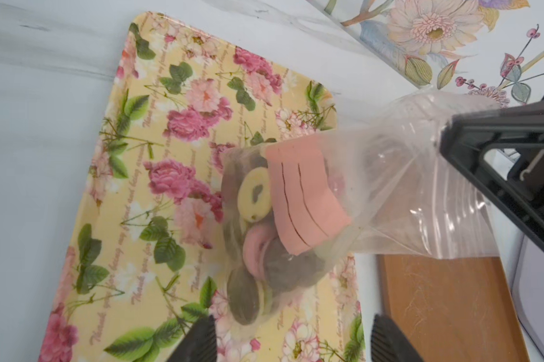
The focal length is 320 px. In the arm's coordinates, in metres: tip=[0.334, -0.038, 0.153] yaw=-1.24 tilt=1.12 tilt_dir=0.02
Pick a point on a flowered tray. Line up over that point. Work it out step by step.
Flowered tray: at (200, 97)
Where the gripper would land: (170, 353)
Gap right in the image ≈ -0.012 m, ignoring height (the point only appears right of the landing spot because of the viewpoint)
Gap up in the image ≈ 0.180 m
Image right, in the arm's axes = (cos(yaw), sin(yaw)) = (cos(-1.24), sin(-1.24)) = (0.325, -0.946)
Image up, in the arm's axes = (-sin(yaw), cos(yaw)) = (0.946, 0.325)
Move = gap right × image right + gap up × image up = -0.012 × (0.325, -0.946) + 0.180 × (0.946, 0.325) = (0.166, 0.070) m
New position = tip + move = (0.334, -0.038) + (0.166, 0.070) = (0.500, 0.032) m
Distance to move = √(0.166² + 0.070²) = 0.180 m
Lined up already (within 0.02 m)? 0.180 ≥ 0.02, so no
